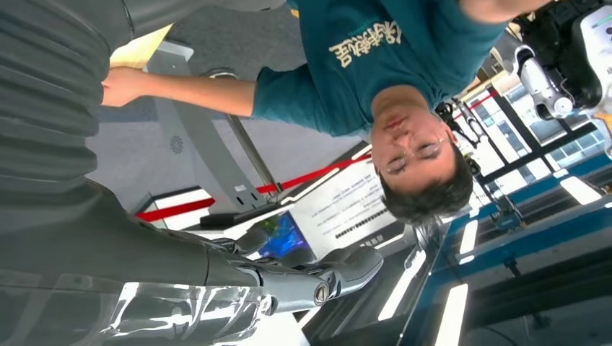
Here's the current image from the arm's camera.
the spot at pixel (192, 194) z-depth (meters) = 3.8
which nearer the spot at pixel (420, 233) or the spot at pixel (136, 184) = spot at pixel (136, 184)
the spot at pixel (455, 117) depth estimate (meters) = 4.0
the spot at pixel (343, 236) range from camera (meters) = 7.4
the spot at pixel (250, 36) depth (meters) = 2.0
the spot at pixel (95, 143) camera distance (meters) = 2.1
